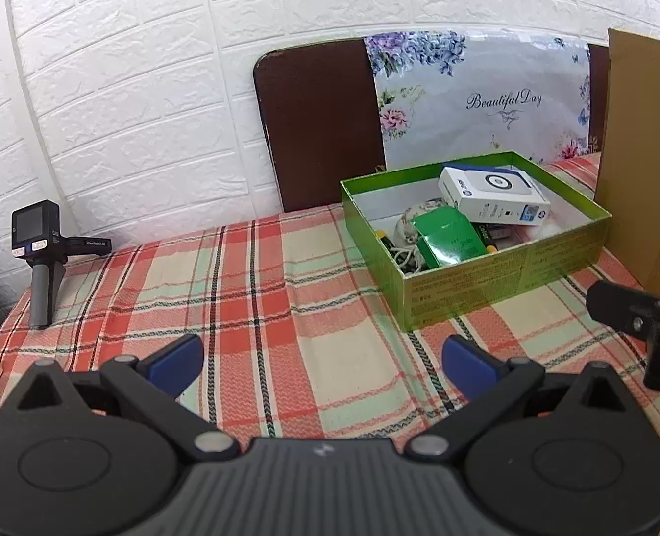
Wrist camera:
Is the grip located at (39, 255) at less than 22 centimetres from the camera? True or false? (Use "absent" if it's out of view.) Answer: false
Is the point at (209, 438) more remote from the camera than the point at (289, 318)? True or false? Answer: false
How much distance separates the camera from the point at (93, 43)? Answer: around 37.8 centimetres
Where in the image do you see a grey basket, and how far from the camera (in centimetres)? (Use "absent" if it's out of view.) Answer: absent
